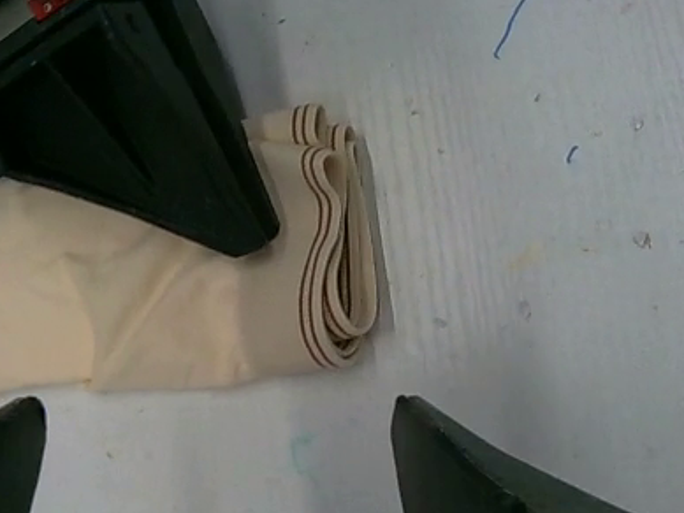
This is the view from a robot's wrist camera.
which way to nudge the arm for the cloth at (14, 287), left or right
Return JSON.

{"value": "left"}

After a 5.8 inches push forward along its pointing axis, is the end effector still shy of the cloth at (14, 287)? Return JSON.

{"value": false}

